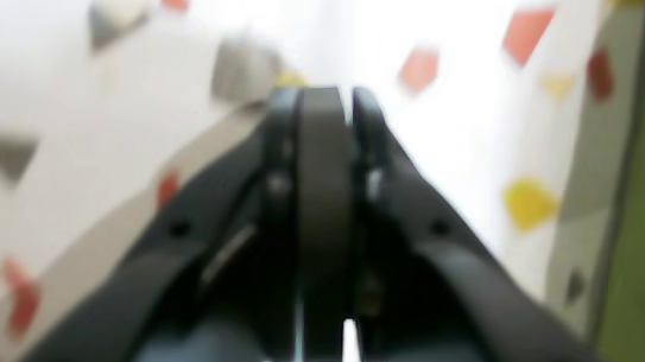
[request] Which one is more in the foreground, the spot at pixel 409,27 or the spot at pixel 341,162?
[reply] The spot at pixel 341,162.
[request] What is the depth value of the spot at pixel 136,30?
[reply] Roughly 115mm.
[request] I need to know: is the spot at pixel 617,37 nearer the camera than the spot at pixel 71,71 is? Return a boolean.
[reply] False
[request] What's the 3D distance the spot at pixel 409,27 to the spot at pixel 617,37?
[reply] Roughly 51mm.
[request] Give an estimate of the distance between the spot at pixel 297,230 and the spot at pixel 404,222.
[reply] Roughly 17mm.
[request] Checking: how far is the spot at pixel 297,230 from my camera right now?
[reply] Roughly 96mm.
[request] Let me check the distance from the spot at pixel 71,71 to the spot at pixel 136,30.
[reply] Roughly 13mm.
